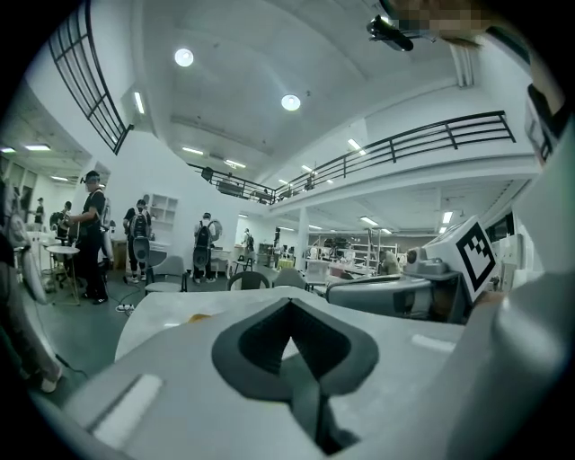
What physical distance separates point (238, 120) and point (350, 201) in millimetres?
4871

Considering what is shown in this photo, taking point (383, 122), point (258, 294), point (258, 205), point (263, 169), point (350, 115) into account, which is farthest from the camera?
point (263, 169)

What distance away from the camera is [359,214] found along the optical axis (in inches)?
159.94

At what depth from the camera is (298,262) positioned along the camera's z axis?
3.98 metres

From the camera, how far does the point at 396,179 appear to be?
6.637 ft

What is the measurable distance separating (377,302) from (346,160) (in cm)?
408.0

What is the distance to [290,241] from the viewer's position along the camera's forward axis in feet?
20.05

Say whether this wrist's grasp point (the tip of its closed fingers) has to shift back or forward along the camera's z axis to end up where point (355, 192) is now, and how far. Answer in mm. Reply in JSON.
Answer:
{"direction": "forward", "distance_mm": 2598}

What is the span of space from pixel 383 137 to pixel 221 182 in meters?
5.35

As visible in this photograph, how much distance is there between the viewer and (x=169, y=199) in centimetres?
258.1

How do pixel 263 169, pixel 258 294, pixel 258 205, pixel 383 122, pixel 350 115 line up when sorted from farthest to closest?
1. pixel 263 169
2. pixel 258 205
3. pixel 350 115
4. pixel 383 122
5. pixel 258 294

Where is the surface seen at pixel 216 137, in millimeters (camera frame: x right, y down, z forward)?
(-3214, -4242, 4887)

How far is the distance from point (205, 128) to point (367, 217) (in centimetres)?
717.1

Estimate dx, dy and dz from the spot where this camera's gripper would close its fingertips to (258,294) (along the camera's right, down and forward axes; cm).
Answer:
(-22.5, 39.4, 80.8)

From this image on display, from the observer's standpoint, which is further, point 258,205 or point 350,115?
point 258,205

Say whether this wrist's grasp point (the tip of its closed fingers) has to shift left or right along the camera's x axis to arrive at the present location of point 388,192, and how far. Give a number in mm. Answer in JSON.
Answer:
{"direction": "right", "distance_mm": 2052}

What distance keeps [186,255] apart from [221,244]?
3.043 ft

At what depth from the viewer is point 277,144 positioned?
5.11 m

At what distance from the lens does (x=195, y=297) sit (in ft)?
2.23

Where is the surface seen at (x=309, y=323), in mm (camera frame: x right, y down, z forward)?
(14, 62, 82)

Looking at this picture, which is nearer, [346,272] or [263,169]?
[346,272]

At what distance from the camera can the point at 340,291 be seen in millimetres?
126

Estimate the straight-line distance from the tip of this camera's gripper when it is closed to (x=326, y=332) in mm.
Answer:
46

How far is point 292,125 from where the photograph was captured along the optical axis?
401.4 cm

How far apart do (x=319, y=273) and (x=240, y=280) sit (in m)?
1.67

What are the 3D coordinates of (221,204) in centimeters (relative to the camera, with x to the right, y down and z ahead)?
(-182.3, -76.1, 344.1)
